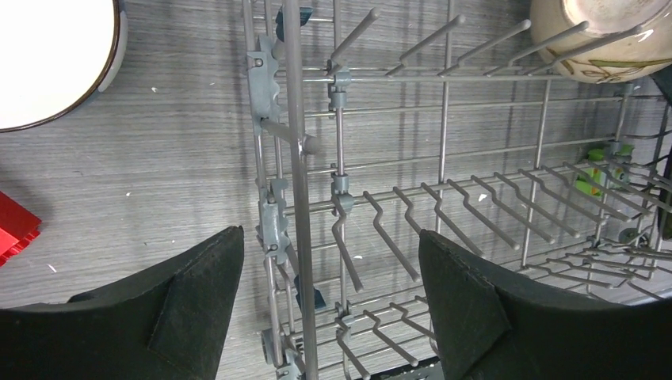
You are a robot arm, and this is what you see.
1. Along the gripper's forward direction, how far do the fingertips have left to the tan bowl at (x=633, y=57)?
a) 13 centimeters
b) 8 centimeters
a)
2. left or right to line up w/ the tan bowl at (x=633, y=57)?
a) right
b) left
a)
